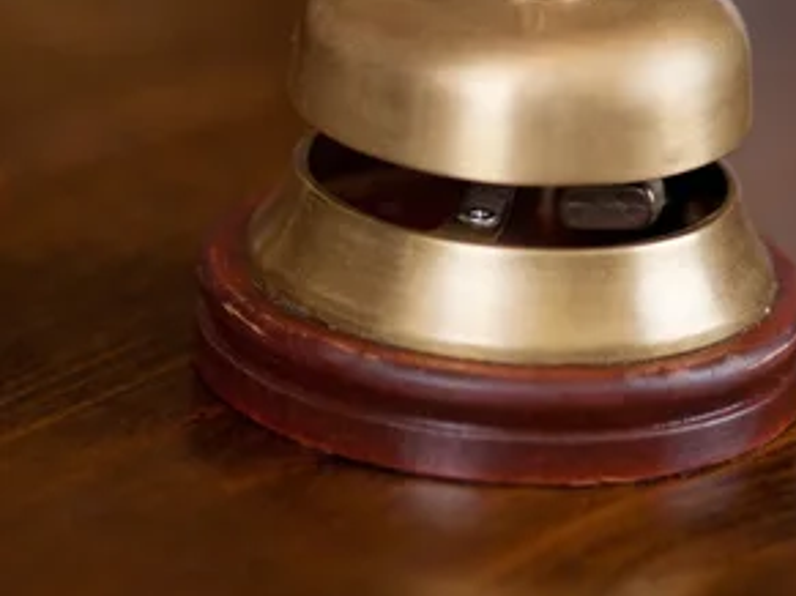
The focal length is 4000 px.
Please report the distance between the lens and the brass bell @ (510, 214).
804mm
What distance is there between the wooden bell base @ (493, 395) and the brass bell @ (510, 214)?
44mm
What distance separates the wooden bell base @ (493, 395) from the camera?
775mm
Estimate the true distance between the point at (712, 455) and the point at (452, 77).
96mm
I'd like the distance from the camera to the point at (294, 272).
802mm
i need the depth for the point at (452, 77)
770mm
